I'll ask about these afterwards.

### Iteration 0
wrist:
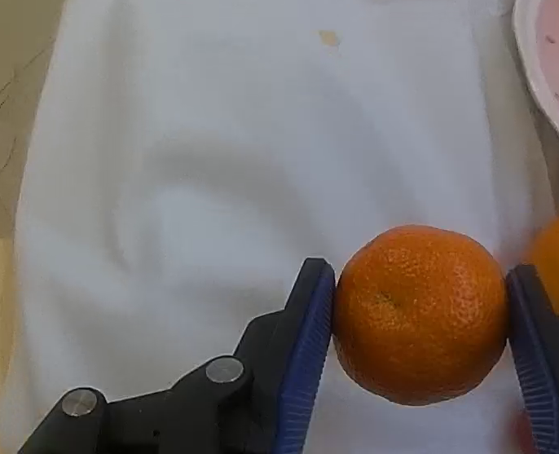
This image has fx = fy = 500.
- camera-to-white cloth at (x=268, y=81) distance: 195 mm
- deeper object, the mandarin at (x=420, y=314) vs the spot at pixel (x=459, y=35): the spot at pixel (x=459, y=35)
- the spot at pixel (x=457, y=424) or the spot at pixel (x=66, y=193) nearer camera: the spot at pixel (x=457, y=424)
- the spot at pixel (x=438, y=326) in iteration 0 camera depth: 101 mm

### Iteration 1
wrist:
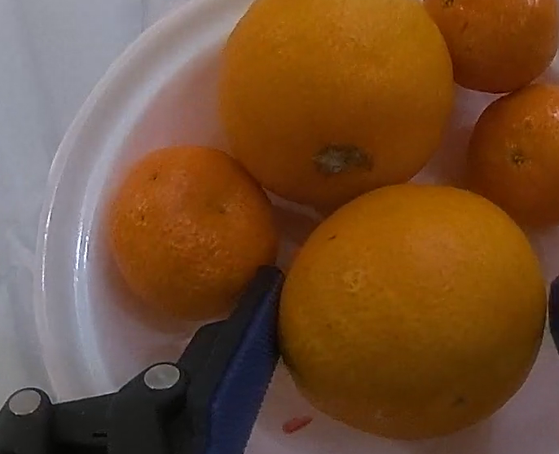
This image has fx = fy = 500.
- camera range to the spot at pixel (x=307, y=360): 100 mm
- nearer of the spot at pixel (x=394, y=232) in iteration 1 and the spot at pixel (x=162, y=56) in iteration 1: the spot at pixel (x=394, y=232) in iteration 1
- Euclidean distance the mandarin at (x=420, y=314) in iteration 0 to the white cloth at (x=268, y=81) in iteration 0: 124 mm
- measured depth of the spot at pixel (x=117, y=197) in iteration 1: 125 mm
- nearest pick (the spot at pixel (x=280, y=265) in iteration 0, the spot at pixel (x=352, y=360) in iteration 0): the spot at pixel (x=352, y=360) in iteration 0
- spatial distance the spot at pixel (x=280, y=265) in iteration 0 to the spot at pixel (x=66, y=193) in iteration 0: 116 mm
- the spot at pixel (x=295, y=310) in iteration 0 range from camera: 102 mm
